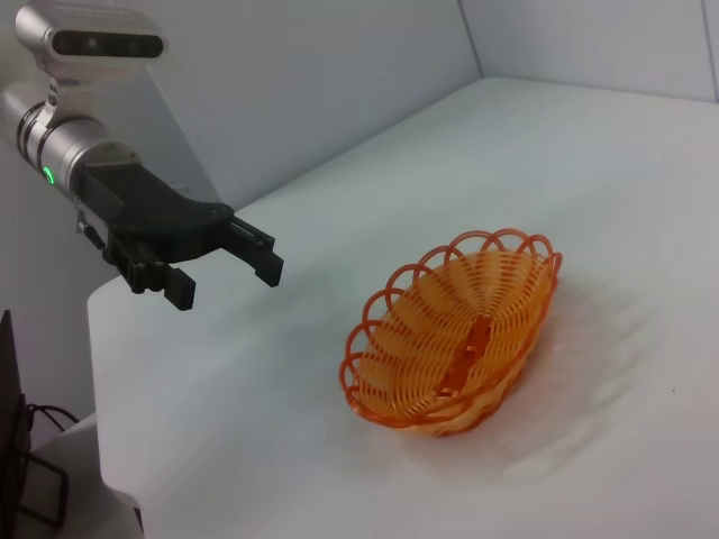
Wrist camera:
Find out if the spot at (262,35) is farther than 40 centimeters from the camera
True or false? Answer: true
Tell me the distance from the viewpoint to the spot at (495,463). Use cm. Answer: About 37.3 centimeters.
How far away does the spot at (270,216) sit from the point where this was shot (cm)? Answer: 85.3 centimeters from the camera.
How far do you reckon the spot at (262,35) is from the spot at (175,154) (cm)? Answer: Estimated: 31.8 centimeters.
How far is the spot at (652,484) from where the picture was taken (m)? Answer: Looks like 0.325 meters.
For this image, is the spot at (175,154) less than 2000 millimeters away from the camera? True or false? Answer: true
